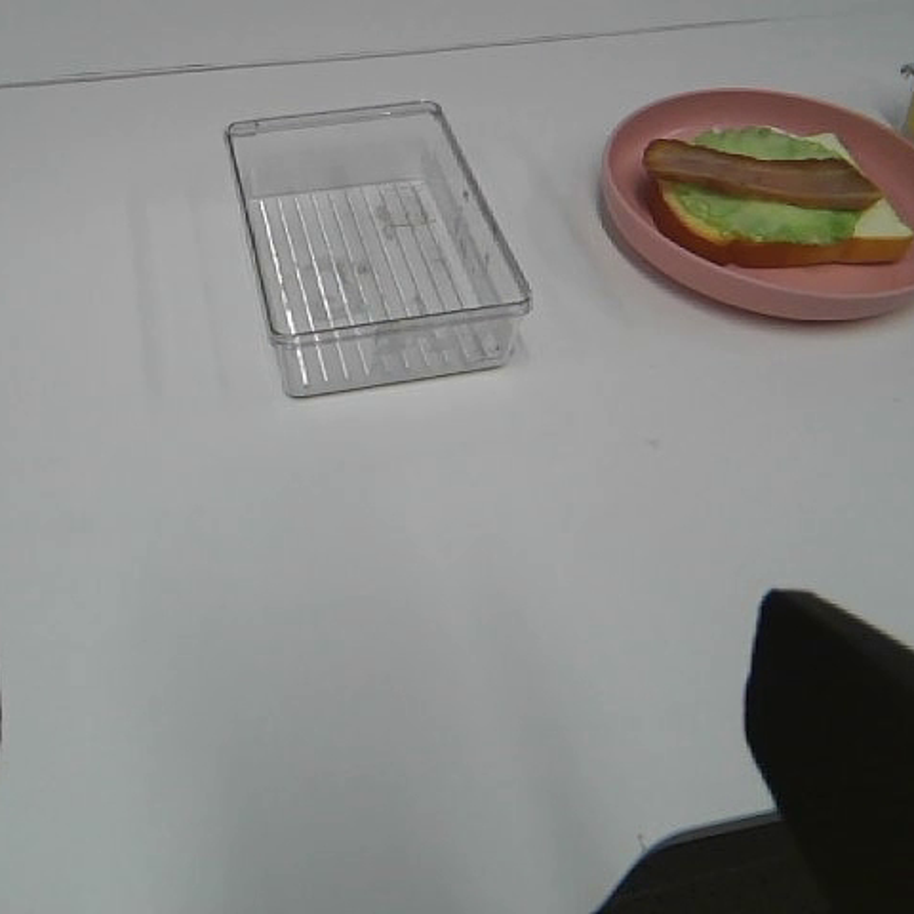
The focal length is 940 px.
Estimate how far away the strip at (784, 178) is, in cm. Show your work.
Physical size ≈ 13.2 cm
Opposite edges: (645, 162), (878, 189)
Size in pixels = √((878 − 645)² + (189 − 162)²) = 235 px
Distance from the camera = focal length × physical size ÷ size in pixels = 940 × 13.2 ÷ 235 = 52.8 cm
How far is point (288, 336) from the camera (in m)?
0.449
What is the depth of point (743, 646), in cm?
38.9
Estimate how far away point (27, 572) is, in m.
0.409
